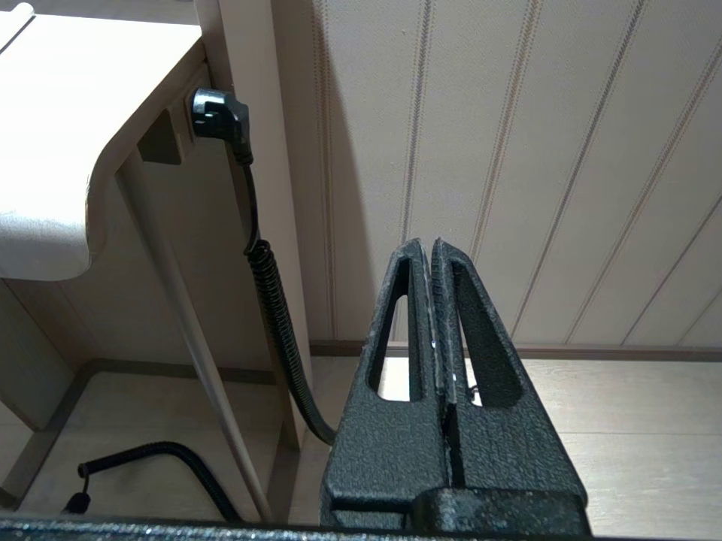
camera to the point at (128,334) distance pls
Use inches. Answer: approx. 45.0 inches
whats closer to the camera the point at (477,231) or the point at (101,492) Answer: the point at (477,231)
distance from camera to the point at (309,333) in inches? Answer: approx. 43.8 inches
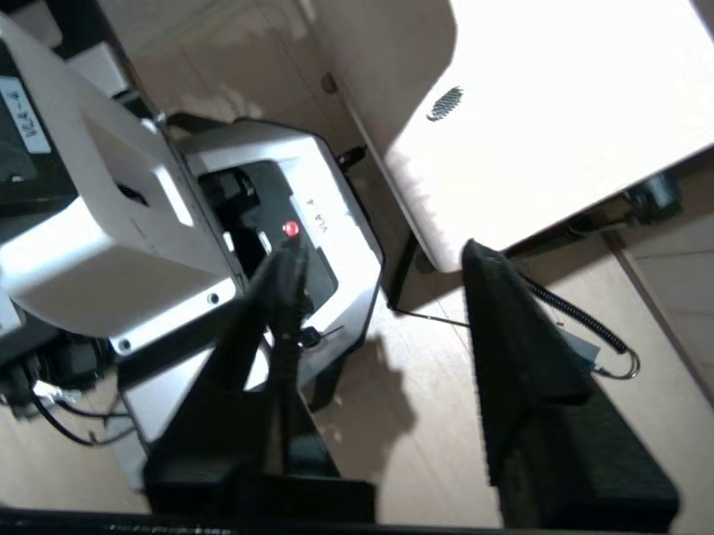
camera to the point at (387,406) distance pls
Use inches. Answer: approx. 41.2 inches
whats closer to the camera the point at (115,109) or the point at (276,44) Answer: the point at (115,109)
distance from camera to the point at (56,198) in inches? Answer: approx. 8.6 inches
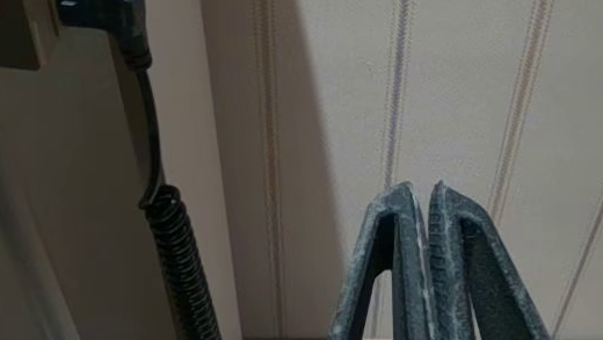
camera to the point at (341,106) distance pls
Use inches. Answer: approx. 30.7 inches
whats closer to the camera the point at (2,0) or the point at (507,108) Answer: the point at (2,0)
distance from camera to the point at (6,37) in inches? Answer: approx. 16.2 inches
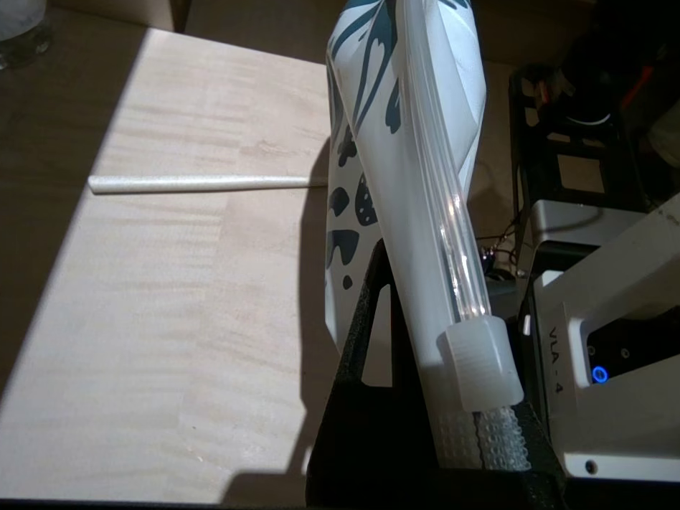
camera to the point at (92,239) distance pls
Use inches. Answer: approx. 10.3 inches
whats closer to the camera the point at (26,430) or the point at (20,247) Answer: the point at (26,430)
distance from camera to the point at (67,338) in inches? Answer: approx. 9.3 inches
